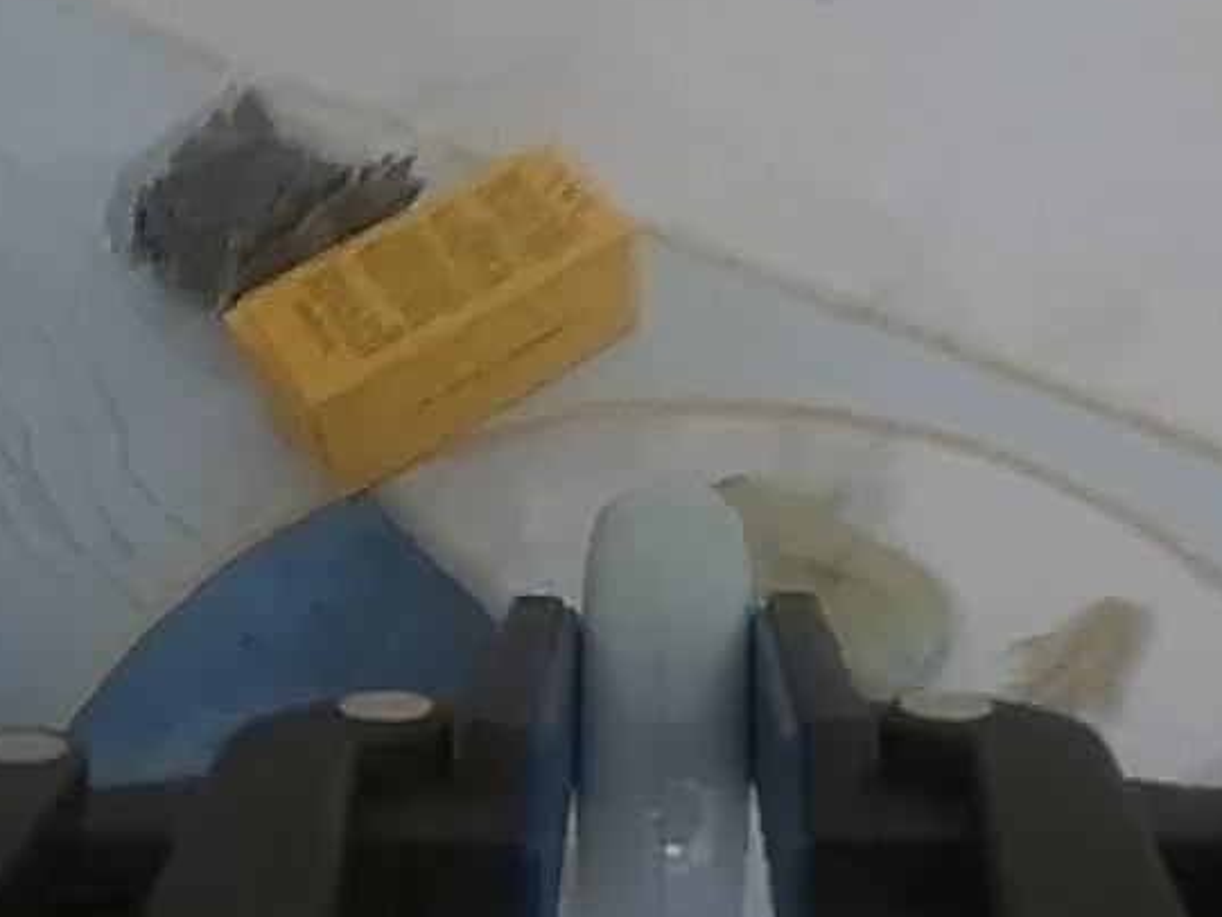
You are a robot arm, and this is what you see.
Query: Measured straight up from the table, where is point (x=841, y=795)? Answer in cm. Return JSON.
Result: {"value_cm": 17.2}
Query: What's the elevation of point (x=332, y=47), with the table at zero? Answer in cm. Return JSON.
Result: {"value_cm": 0.0}
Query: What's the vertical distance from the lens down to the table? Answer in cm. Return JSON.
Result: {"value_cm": 26.4}
